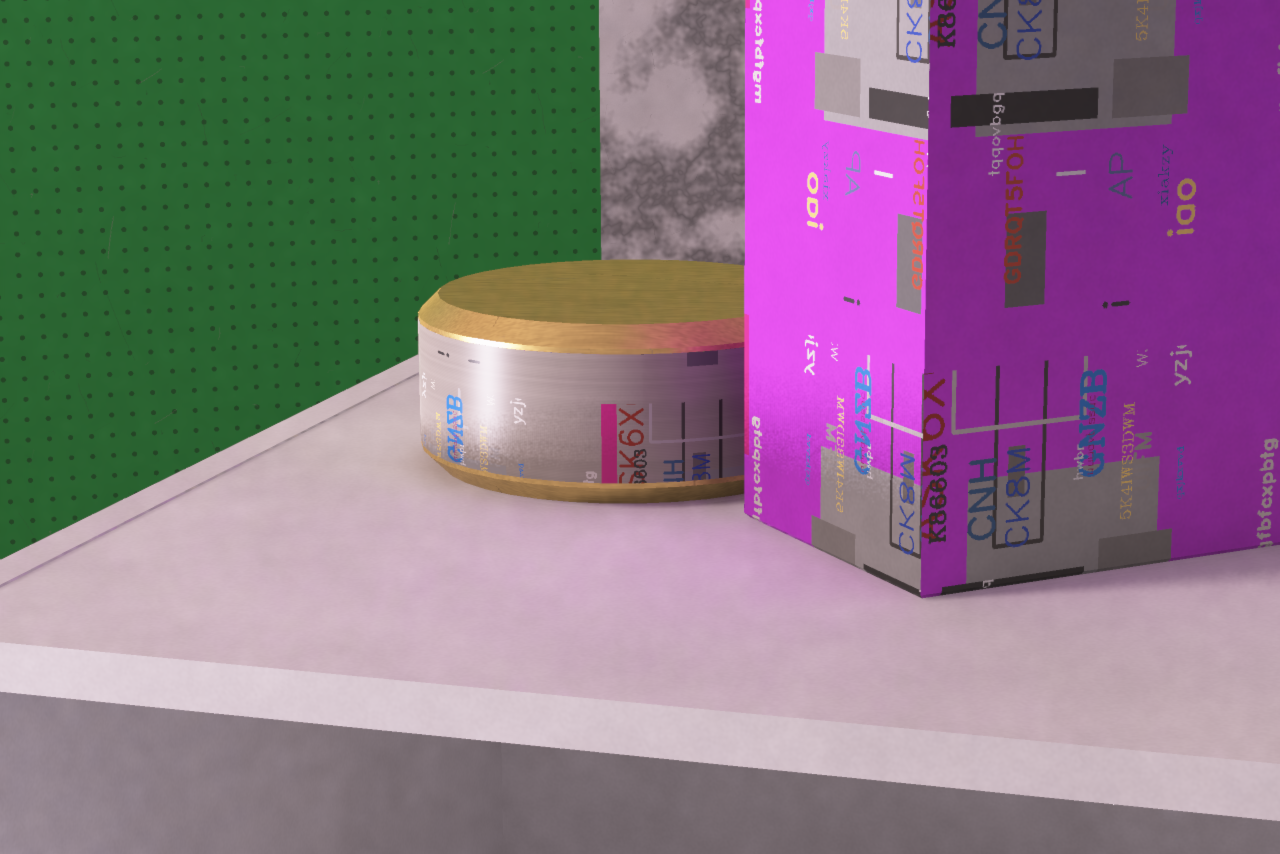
depth margin the surface at x=449, y=799 over the surface at x=1219, y=74 (centimetres) ... 22
the can at x=588, y=380 depth from viewpoint (centimetres) ... 52
depth reading for the surface at x=579, y=825 (centimetres) ... 72
the surface at x=798, y=189 observed depth (centimetres) ... 49
sensor-to-surface at x=430, y=191 distance (centimetres) ... 317
